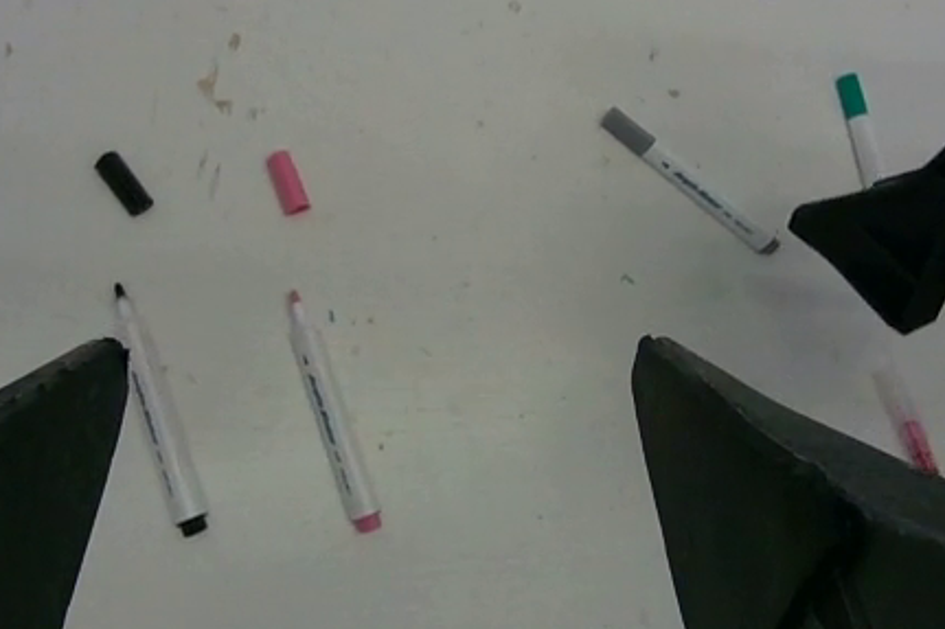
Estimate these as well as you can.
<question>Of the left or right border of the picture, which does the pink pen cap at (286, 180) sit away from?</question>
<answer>Right.</answer>
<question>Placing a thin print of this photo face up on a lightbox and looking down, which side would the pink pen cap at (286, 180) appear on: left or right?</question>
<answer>Left.</answer>
